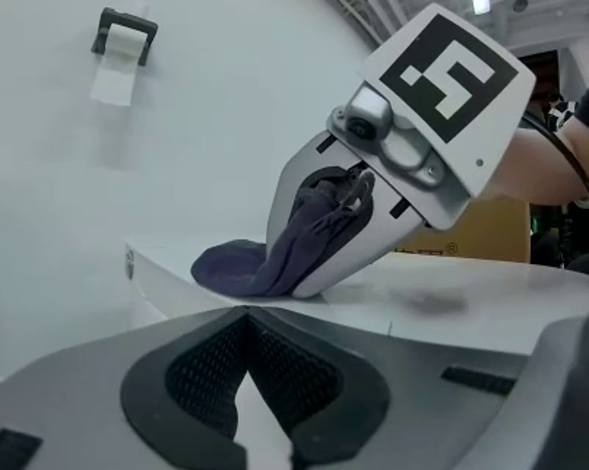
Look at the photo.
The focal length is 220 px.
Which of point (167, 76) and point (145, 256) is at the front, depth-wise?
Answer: point (145, 256)
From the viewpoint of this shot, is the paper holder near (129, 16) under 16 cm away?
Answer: nope
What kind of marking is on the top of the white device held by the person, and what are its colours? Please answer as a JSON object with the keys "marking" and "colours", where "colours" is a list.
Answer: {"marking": "square fiducial-style marker", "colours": ["black", "white"]}
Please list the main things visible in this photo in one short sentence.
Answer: The photo shows a roll of white paper on a wall-mounted holder, a dark cloth, a white surface, two gripper devices, and part of a person's arm.
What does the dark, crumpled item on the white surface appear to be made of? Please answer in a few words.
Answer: Soft fabric
